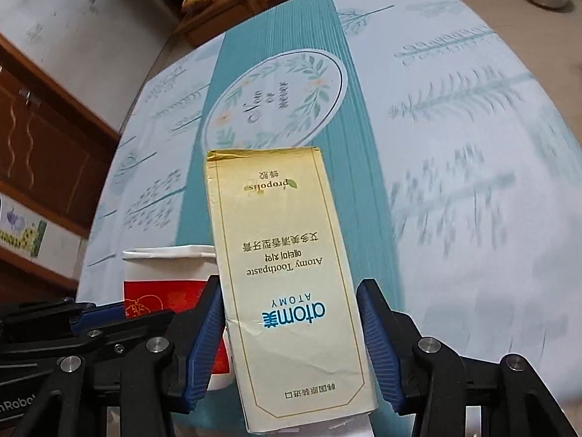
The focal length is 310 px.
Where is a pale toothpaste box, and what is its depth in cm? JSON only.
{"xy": [299, 357], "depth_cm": 9.3}
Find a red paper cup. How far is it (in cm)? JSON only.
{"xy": [160, 278], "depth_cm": 15.1}
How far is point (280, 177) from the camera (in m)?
0.116
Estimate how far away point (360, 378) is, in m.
0.090
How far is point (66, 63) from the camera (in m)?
1.652
